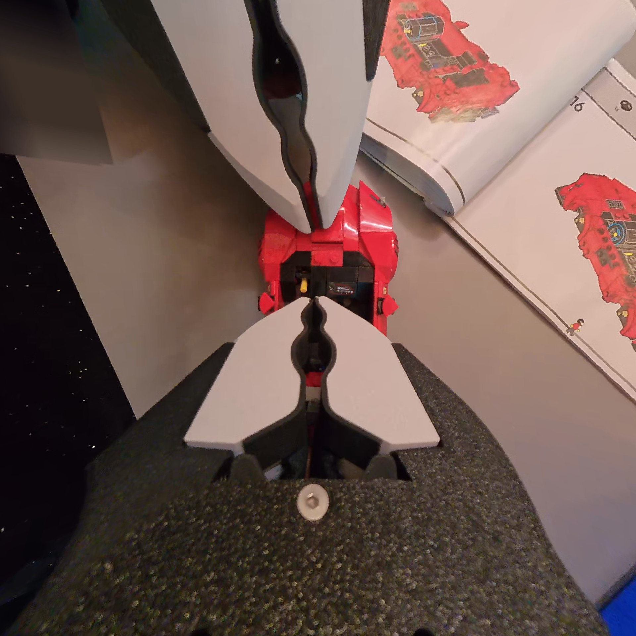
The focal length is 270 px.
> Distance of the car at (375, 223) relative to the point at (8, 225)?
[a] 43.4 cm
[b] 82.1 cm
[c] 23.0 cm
[c]
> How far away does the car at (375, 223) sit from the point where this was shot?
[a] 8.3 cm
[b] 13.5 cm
[b]
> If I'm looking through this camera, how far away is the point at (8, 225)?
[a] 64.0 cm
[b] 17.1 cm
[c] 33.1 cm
[b]
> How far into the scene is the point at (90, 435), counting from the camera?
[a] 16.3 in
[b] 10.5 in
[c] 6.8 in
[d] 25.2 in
[c]
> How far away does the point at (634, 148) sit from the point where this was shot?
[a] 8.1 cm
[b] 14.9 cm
[b]
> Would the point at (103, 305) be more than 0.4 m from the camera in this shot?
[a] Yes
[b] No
[b]
